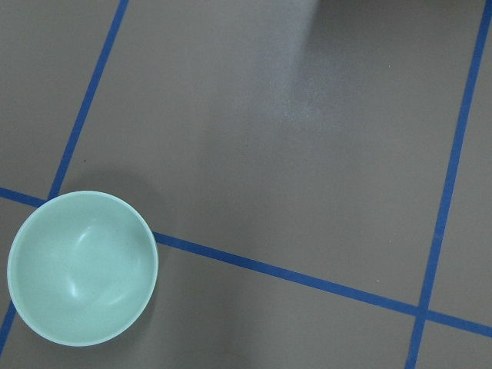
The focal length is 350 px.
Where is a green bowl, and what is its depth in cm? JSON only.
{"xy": [82, 265], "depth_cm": 35.7}
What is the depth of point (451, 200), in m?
0.371
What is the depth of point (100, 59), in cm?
39.6
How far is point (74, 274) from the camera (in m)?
0.354
